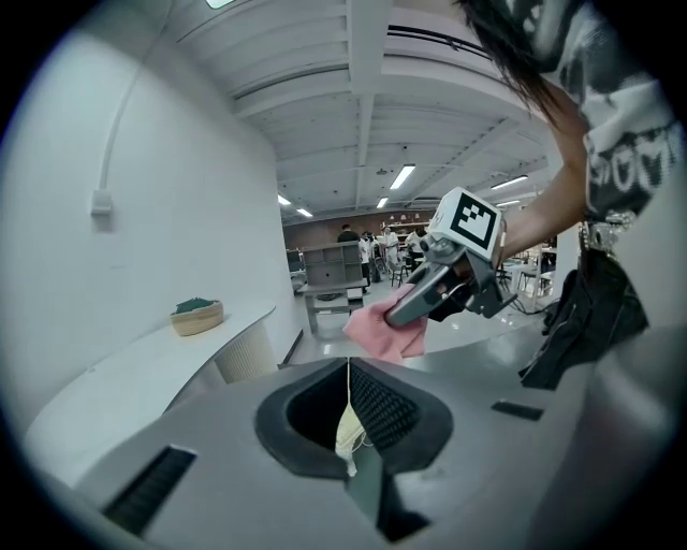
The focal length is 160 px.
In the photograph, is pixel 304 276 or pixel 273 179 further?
pixel 304 276

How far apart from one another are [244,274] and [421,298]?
145.6 cm

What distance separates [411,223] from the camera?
4.512 m

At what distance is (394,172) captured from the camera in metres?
3.158

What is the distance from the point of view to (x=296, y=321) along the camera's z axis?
7.614ft

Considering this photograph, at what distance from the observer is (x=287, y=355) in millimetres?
1837

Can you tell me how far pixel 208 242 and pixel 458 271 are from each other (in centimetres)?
130.9

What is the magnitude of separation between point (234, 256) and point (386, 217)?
429.1 cm

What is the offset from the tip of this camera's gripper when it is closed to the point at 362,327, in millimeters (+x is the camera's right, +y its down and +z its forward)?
(15, 9, 85)

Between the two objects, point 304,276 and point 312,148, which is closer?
point 312,148

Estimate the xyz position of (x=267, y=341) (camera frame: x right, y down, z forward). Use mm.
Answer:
(-395, 333, 761)

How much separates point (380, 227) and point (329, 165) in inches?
93.75

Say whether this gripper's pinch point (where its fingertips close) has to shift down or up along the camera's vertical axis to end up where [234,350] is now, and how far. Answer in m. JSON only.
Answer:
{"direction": "down", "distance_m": 0.256}

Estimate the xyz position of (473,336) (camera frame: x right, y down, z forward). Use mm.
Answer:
(1705, 789, 1720)

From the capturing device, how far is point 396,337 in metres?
0.199

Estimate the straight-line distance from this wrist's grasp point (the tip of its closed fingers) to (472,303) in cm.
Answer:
17.5

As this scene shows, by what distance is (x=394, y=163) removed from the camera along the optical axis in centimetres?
266.0

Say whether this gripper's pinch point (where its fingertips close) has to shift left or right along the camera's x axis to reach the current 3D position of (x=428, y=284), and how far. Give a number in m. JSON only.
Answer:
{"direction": "right", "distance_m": 0.093}

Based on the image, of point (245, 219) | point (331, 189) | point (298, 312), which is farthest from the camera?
point (331, 189)

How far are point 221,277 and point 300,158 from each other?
2410mm

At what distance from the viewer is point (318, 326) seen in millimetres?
2710

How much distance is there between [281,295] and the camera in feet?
6.401

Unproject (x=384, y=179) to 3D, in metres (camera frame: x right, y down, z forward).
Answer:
(0.991, -2.365, 3.536)

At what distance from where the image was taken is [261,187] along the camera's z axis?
1.614 metres

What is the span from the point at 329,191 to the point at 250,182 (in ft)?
9.739

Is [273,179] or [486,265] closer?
[486,265]

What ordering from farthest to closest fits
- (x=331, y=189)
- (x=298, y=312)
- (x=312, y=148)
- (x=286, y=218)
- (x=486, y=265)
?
(x=286, y=218)
(x=331, y=189)
(x=298, y=312)
(x=312, y=148)
(x=486, y=265)
